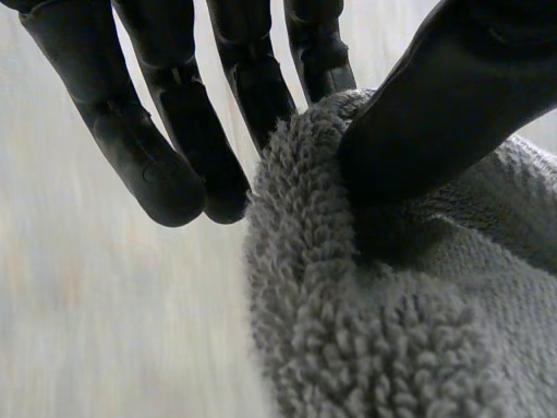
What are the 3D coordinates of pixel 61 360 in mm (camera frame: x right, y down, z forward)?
(-256, 180, 506)

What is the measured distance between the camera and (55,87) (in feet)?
1.800

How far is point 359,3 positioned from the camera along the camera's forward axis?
2.270 feet

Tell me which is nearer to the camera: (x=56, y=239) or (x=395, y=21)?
(x=56, y=239)

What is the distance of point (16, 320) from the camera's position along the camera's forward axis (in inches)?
19.61

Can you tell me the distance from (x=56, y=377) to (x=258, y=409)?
255mm

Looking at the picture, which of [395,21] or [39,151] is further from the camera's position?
[395,21]

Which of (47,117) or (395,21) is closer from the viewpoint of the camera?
(47,117)

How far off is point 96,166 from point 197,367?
11.38 inches

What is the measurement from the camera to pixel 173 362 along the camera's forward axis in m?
0.546

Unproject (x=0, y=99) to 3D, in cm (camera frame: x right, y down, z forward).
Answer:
(-33.1, -13.0, 52.6)

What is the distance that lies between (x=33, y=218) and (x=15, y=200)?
2.9 centimetres

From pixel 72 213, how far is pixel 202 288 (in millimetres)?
186

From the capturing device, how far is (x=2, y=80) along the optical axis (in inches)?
20.85

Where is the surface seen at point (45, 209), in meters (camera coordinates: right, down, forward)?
(-0.281, 0.000, 0.526)

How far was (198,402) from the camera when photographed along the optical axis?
548 mm

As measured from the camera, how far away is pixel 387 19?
2.318 ft

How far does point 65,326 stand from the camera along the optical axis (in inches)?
20.20

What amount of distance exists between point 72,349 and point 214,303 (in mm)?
176

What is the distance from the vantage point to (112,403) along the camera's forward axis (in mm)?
516

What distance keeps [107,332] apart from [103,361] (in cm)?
3.5
